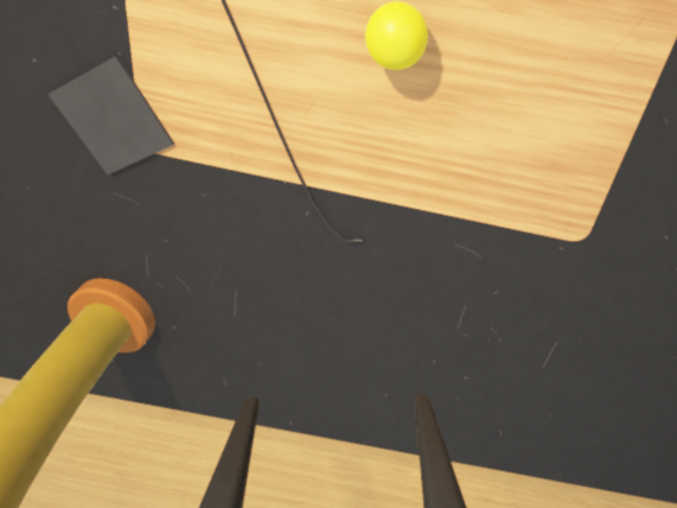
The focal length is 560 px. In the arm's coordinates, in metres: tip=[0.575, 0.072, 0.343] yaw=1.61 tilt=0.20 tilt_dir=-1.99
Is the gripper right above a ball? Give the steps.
Ball: at (396, 36)
Where the gripper would land: (433, 69)
Offset right in the image: about -0.022 m
Offset up in the image: about 0.031 m
Image right, in the arm's axes = (cos(yaw), sin(yaw)) = (cos(1.61), sin(1.61)) = (-0.039, 0.999)
Image up, in the arm's axes = (-sin(yaw), cos(yaw)) = (-0.999, -0.039)
Move = offset right * image right + offset up * image up = -0.022 * (-0.039, 0.999) + 0.031 * (-0.999, -0.039) = (-0.030, -0.023) m
Goal = tip + move = (0.575, 0.072) + (-0.030, -0.023) = (0.545, 0.049) m
Distance to move = sqrt((-0.030)^2 + (-0.023)^2) = 0.038 m
Lined up (within 0.02 m)? 0.038 >= 0.02, so no
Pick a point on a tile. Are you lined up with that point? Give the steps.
Tile: at (112, 116)
Where the gripper would land: (433, 69)
Offset right in the image: about -0.272 m
Offset up in the image: about -0.045 m
Image right, in the arm's axes = (cos(yaw), sin(yaw)) = (cos(1.61), sin(1.61)) = (-0.039, 0.999)
Image up, in the arm's axes = (-sin(yaw), cos(yaw)) = (-0.999, -0.039)
Move = offset right * image right + offset up * image up = -0.272 * (-0.039, 0.999) + (-0.045) * (-0.999, -0.039) = (0.056, -0.270) m
Goal = tip + move = (0.575, 0.072) + (0.056, -0.270) = (0.631, -0.198) m
Distance to move = sqrt(0.056^2 + (-0.270)^2) = 0.276 m
Lined up (within 0.02 m)? 0.276 >= 0.02, so no
